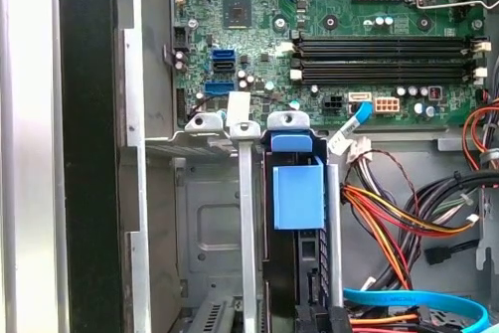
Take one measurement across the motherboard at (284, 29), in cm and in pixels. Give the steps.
Real span: about 24.1 cm
Opposite edges: (174, 29), (483, 29)
Span in the image = 483 - 174 = 309 px
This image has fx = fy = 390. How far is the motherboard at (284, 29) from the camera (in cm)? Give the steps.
Distance = focal length * real span / span in the image = 390 * 24.1 / 309 = 30.4 cm
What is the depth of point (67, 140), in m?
0.139
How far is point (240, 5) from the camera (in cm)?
29.7
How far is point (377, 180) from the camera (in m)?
0.316
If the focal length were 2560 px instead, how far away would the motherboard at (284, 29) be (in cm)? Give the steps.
Distance = focal length * real span / span in the image = 2560 * 24.1 / 309 = 199.7 cm
